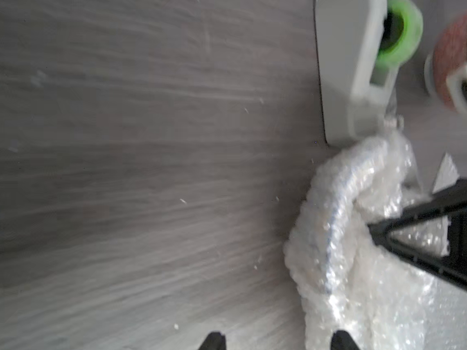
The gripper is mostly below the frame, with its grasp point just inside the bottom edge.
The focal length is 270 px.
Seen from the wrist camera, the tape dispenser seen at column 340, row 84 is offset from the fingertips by 51 millimeters to the right.
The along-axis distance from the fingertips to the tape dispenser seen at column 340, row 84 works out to 152 millimeters.
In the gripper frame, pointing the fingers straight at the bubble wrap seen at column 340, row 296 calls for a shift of 40 millimeters to the right and 31 millimeters down.
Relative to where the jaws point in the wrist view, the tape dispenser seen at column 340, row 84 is 65 millimeters up.
